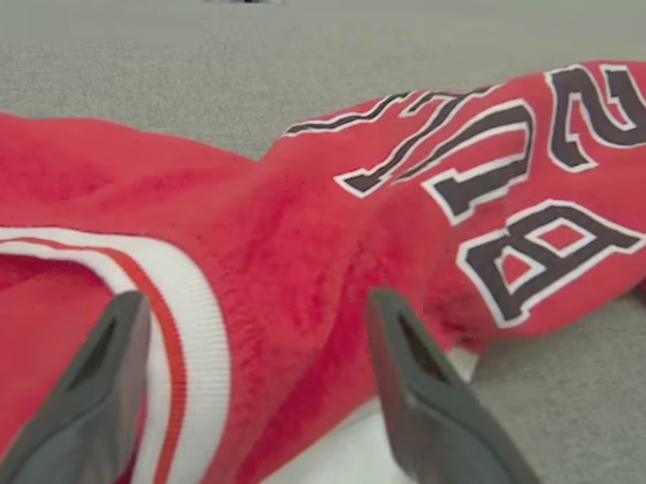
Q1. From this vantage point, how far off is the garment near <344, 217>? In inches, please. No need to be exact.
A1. The camera is 5 inches from the garment near <344, 217>.

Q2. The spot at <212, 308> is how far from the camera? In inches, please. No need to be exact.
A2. Somewhere near 5 inches.

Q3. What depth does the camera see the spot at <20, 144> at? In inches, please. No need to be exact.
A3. The depth is 7 inches.

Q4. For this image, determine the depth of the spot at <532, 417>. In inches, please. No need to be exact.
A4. The camera is 7 inches from the spot at <532, 417>.

